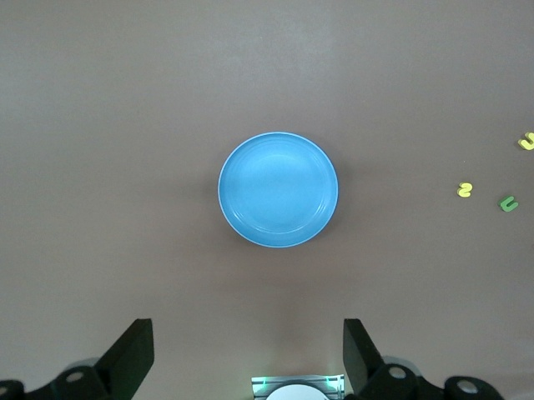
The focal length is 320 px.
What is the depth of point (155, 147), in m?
0.540
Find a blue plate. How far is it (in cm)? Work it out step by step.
Pixel: (277, 179)
Edges: (219, 189), (337, 189)
Apparent size = 337 − 219 = 118 px
Actual size ≈ 19.5 cm
Depth = focal length × actual size ÷ apparent size = 320 × 19.5 ÷ 118 = 52.9 cm
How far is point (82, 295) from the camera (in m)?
0.627
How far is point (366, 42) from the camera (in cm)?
48.7
